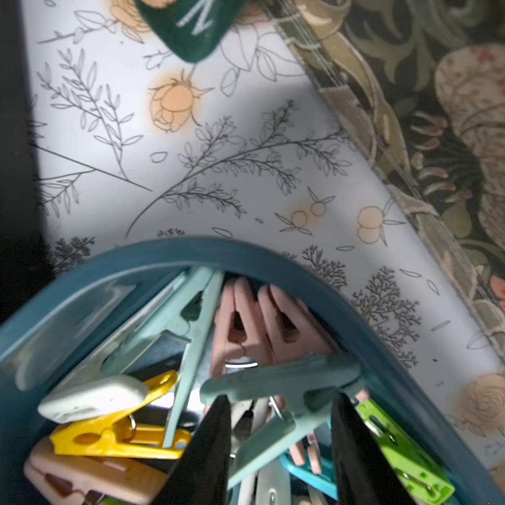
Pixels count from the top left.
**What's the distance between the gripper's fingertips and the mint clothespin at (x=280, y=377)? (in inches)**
approximately 0.4 in

